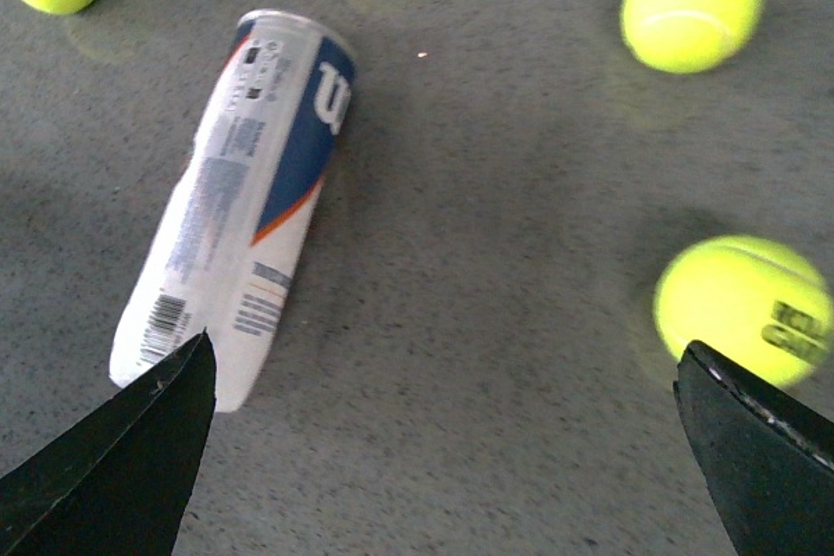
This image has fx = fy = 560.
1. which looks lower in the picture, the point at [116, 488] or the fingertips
the point at [116, 488]
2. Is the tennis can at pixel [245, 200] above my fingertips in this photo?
yes
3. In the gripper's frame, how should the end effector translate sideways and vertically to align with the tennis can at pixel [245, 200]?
81 mm to the left / 57 mm down
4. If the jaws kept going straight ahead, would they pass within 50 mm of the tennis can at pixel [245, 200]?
no
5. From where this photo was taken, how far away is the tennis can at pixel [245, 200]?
roughly 278 mm
